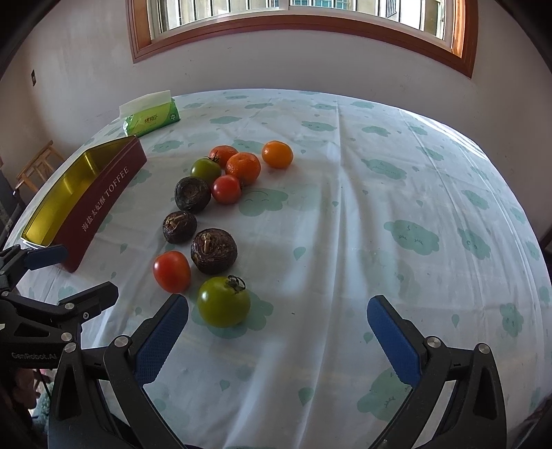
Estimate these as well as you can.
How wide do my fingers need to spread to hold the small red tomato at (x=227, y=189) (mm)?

approximately 31 mm

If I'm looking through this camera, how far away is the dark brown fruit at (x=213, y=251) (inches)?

approximately 6.4 in

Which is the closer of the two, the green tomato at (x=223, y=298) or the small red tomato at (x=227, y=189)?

the green tomato

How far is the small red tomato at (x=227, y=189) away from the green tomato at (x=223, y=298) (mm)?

approximately 121 mm

